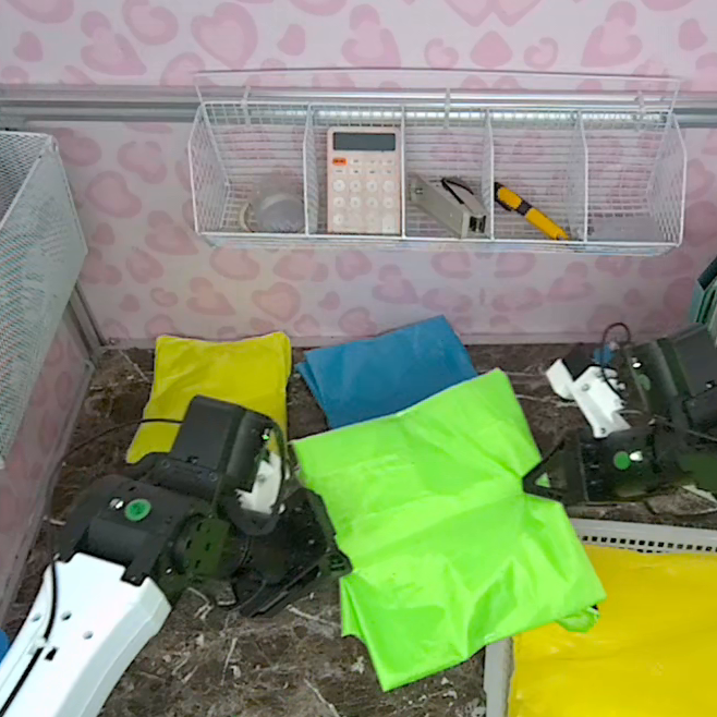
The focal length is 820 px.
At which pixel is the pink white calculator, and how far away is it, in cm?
(363, 159), 96.6 cm
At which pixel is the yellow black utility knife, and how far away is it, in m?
(508, 196), 1.011 m
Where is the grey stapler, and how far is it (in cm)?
(461, 211), 90.8 cm
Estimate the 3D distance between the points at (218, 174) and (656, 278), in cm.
62.5
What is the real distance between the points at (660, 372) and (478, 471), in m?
0.222
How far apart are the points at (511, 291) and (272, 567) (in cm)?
69.3
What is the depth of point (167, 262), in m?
1.169
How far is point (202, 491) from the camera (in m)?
0.560
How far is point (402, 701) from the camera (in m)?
0.887
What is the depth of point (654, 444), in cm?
66.5
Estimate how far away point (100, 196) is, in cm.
109.3
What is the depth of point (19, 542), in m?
1.077
